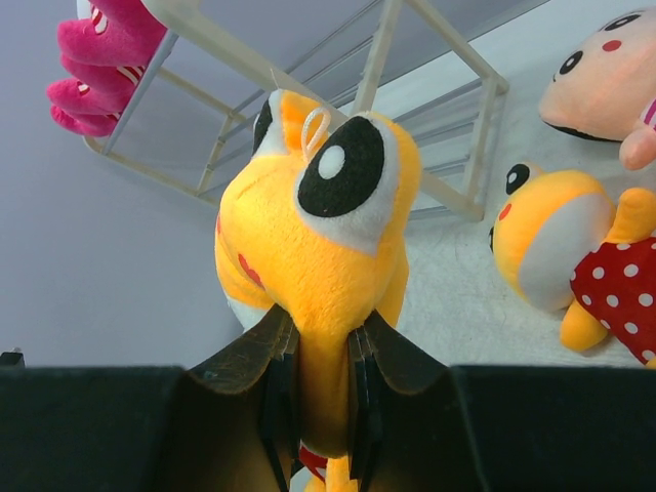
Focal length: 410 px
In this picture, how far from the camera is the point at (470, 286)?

427 mm, roughly.

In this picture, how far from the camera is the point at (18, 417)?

31 mm, roughly.

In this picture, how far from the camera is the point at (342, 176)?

109 mm, roughly.

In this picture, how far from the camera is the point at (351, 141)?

112 mm, roughly.

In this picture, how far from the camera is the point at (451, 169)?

515 mm, roughly.

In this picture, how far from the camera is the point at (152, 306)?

732 mm, roughly.

